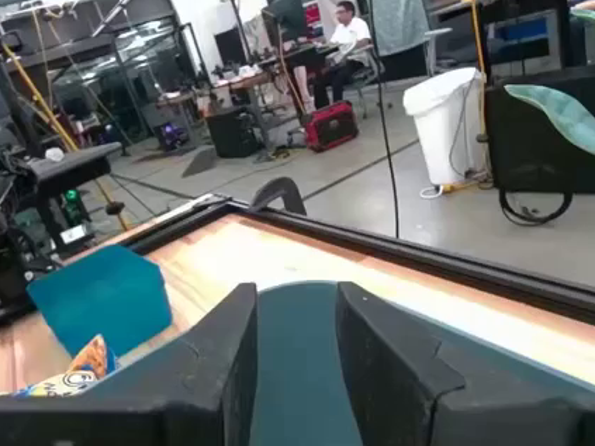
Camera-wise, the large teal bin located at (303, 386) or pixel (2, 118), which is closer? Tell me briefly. The large teal bin located at (303, 386).
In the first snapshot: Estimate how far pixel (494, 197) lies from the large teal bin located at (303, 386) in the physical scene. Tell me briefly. That's roughly 2.38 meters.
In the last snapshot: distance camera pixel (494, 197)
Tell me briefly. Approximately 2.42 meters.
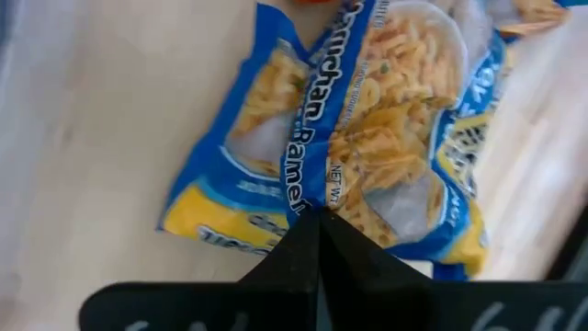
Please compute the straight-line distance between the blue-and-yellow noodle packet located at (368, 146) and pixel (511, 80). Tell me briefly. Just about 0.23 meters.
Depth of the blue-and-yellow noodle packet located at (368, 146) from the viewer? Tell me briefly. Close to 0.12 meters.
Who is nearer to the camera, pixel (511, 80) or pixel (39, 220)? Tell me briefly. That would be pixel (39, 220).
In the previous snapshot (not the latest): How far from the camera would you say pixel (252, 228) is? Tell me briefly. Close to 0.72 meters.
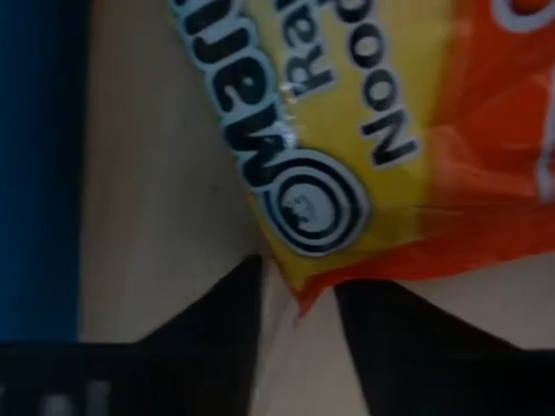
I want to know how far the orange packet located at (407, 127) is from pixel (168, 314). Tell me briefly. 0.08 meters or so.
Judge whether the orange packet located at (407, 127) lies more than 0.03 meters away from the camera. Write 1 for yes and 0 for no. 1
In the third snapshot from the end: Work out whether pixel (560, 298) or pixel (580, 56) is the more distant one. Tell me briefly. I think pixel (580, 56).
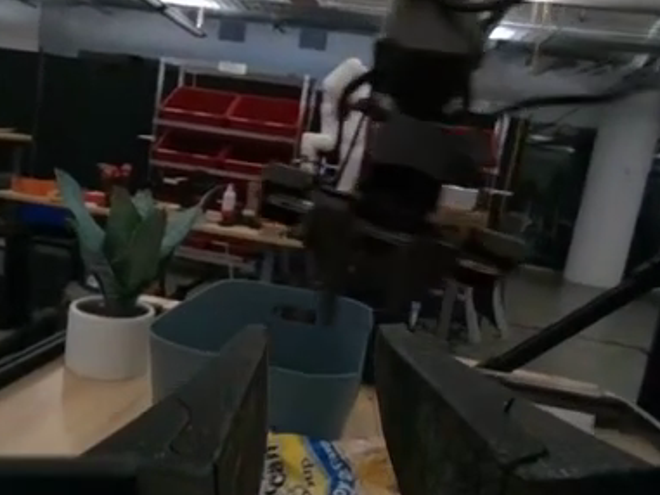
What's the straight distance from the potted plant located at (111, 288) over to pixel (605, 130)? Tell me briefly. I get 4.97 meters.
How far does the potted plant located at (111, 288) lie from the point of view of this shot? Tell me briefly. The camera is 0.64 meters from the potted plant located at (111, 288).
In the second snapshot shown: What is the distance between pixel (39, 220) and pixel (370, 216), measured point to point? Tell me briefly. They're about 0.16 meters apart.
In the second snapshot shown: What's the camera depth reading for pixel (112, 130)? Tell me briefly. It's roughly 0.15 meters from the lens.
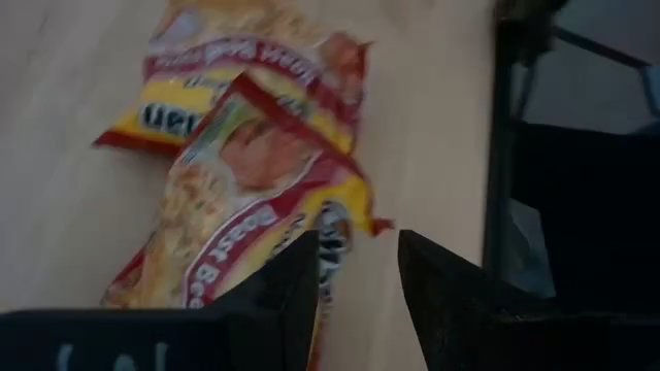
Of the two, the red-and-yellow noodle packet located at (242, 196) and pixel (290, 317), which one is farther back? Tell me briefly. It would be the red-and-yellow noodle packet located at (242, 196).
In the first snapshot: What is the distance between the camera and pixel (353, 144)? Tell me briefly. 4.11 meters, roughly.
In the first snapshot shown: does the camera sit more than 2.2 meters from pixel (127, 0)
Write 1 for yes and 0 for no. 1
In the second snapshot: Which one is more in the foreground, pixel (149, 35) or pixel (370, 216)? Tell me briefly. Pixel (370, 216) is closest.
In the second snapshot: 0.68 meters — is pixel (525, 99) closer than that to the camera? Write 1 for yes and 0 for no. 1
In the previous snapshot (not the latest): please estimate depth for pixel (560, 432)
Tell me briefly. Maybe 0.07 meters.
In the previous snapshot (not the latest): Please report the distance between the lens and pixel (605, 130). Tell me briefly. Approximately 4.81 meters.
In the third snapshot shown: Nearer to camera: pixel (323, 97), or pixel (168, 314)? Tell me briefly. Closer: pixel (323, 97)
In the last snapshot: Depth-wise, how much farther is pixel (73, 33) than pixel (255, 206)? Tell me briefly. by 0.04 meters
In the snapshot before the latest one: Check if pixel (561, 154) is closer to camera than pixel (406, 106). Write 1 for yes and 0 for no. 0
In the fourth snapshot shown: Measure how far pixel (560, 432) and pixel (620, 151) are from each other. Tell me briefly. About 5.36 meters, straight-line.
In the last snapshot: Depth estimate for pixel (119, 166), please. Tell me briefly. It's roughly 0.18 meters from the lens.
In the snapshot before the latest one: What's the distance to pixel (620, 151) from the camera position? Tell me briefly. It's 4.82 meters away.
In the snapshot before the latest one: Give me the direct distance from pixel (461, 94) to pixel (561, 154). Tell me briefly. Approximately 4.82 meters.
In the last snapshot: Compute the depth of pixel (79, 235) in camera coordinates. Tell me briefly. I'd estimate 0.17 meters.
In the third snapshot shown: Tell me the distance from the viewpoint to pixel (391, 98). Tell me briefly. Pixel (391, 98) sits about 0.06 meters away.
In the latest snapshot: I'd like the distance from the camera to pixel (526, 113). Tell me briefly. It's 0.26 meters away.
